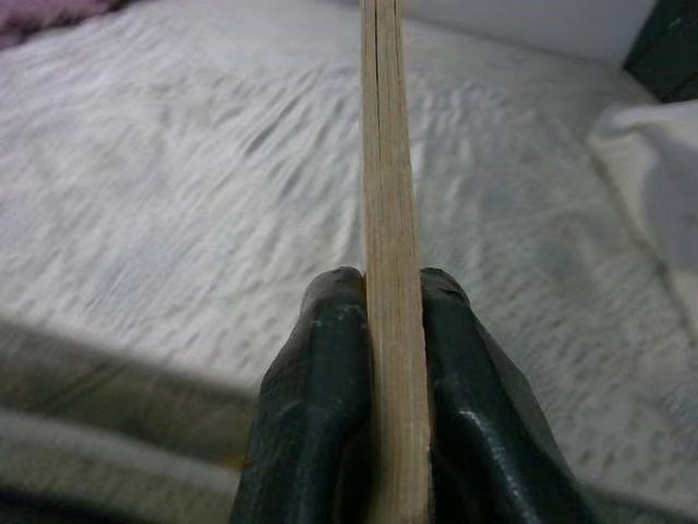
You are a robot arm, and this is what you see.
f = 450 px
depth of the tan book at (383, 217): 7.8 cm
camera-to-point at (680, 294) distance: 47.8 cm
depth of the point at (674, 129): 56.0 cm
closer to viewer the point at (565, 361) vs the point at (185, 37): The point at (565, 361)
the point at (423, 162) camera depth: 61.9 cm
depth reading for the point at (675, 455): 33.2 cm
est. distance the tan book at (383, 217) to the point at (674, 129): 64.9 cm
